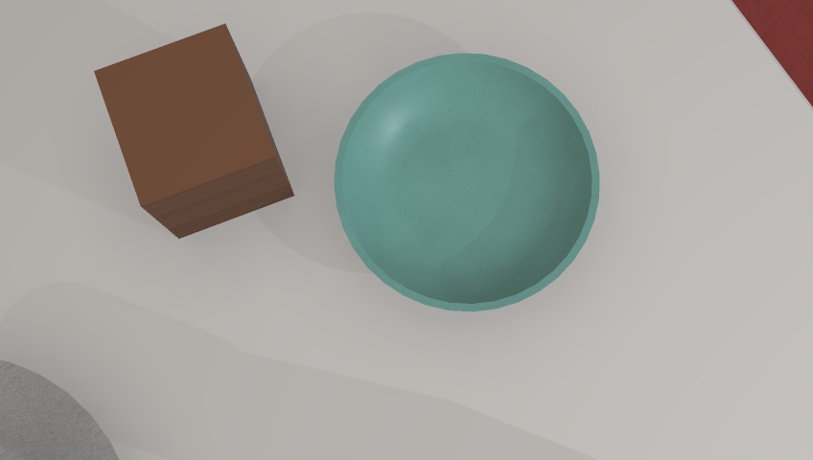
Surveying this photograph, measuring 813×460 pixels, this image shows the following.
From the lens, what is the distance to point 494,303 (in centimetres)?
41.4

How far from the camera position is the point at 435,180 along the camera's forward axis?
0.439 meters

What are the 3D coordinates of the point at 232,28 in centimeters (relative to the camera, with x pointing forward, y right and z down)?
(45.6, -7.2, -8.3)

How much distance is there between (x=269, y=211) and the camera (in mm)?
441

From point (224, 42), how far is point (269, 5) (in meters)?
0.074

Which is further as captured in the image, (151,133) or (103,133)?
(103,133)

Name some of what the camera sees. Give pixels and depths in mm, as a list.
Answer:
- bowl [467,182]: 438 mm

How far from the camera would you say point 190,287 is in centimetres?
43.6

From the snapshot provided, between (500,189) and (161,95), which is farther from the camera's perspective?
(500,189)

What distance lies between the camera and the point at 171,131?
0.383m

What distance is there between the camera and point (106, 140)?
447 millimetres

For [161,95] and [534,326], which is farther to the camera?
[534,326]

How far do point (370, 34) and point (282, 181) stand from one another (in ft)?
0.263

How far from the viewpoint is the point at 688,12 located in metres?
0.455

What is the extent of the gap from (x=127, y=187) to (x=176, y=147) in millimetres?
71

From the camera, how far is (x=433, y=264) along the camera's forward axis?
43.1 cm

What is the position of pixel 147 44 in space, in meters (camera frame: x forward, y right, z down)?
(0.455, -0.107, -0.076)

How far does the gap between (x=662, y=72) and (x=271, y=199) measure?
16.7cm
